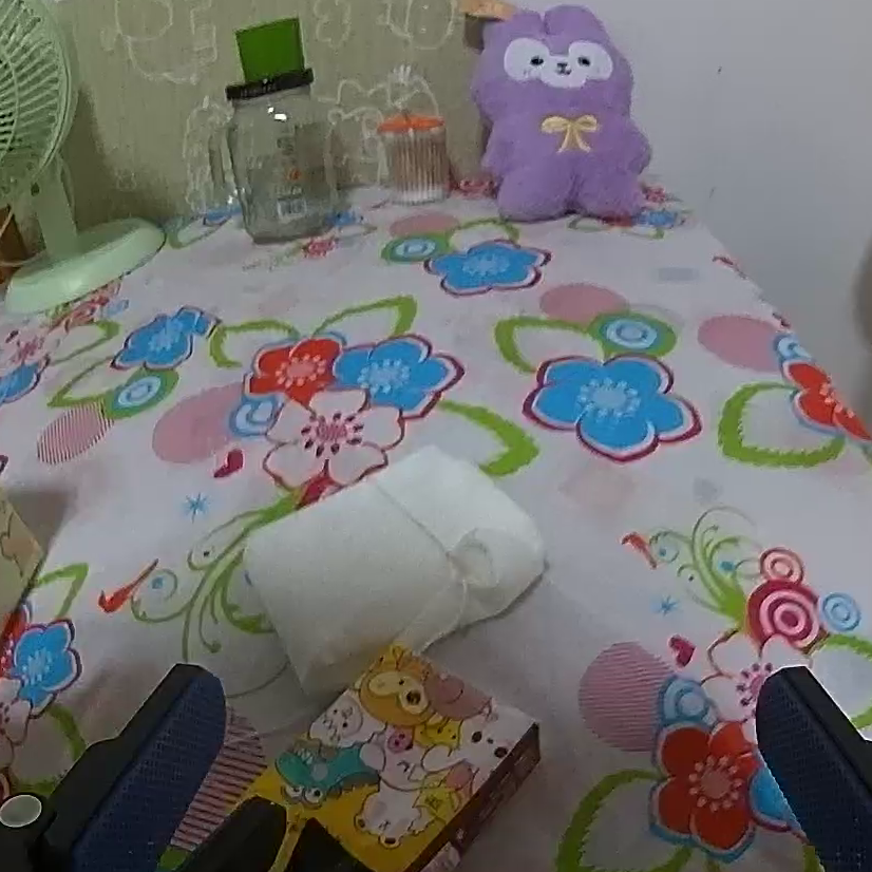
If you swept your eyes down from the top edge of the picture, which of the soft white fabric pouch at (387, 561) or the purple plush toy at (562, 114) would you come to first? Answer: the purple plush toy
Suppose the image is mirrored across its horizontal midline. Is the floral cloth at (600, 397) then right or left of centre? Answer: right
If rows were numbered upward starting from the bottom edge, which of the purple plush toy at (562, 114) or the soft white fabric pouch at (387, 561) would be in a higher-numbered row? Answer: the purple plush toy
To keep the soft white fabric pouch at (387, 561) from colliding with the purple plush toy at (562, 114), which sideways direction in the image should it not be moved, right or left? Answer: right
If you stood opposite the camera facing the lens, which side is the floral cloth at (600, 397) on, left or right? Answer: left
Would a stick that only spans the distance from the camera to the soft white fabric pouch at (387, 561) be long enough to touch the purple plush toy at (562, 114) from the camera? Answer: no
